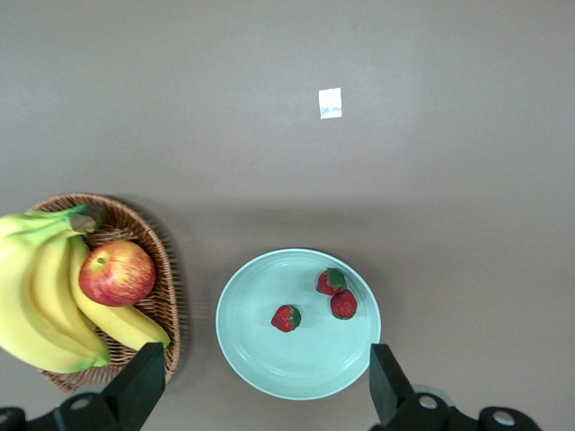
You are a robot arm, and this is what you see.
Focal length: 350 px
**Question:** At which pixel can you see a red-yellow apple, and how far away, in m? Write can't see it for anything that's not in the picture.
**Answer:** 117,272, 0.372 metres

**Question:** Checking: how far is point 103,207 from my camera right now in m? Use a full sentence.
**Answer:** From the lens, point 103,207 is about 0.403 metres away.

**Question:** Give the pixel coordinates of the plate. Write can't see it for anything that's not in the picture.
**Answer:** 269,359

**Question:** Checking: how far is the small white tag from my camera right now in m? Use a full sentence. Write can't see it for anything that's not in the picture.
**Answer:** The scene depth at the small white tag is 0.388 metres.

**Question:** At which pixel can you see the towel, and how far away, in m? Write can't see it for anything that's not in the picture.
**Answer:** can't see it

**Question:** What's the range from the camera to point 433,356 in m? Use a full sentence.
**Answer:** The depth of point 433,356 is 0.441 metres.

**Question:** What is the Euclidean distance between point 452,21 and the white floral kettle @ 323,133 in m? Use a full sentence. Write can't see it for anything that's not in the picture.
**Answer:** can't see it

